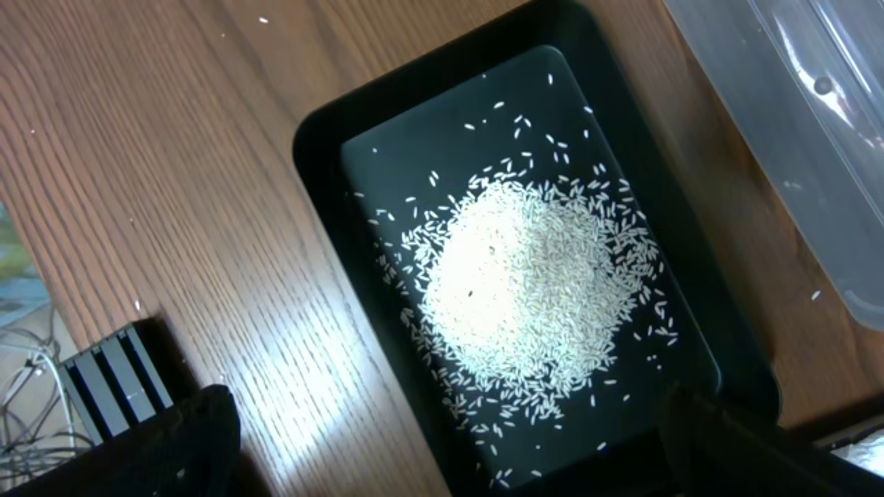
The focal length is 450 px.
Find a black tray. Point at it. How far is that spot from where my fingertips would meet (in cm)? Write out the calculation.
Where the fingertips would meet: at (441, 408), depth ≈ 9.5 cm
Black tray: at (369, 153), depth ≈ 28.8 cm
Ahead = object depth − fingertip depth = 28.8 − 9.5 = 19.3 cm
Right of the fingertips ≈ -4.8 cm
Down from the fingertips ≈ -9.5 cm
Total distance = √(ahead² + right² + down²) = √(19.3² + (-4.8)² + (-9.5)²) = 22.0 cm
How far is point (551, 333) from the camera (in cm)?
28.1
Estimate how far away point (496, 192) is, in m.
0.283
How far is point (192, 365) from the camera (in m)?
0.298
